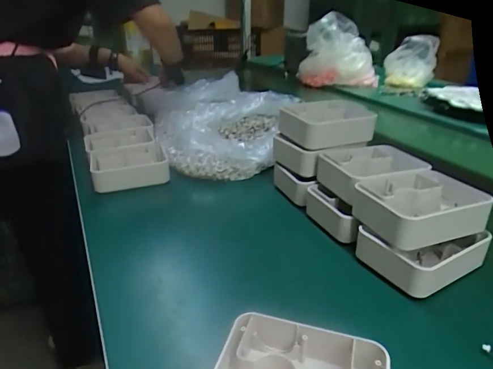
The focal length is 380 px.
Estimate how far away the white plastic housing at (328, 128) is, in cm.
58.7
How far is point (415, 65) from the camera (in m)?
1.219
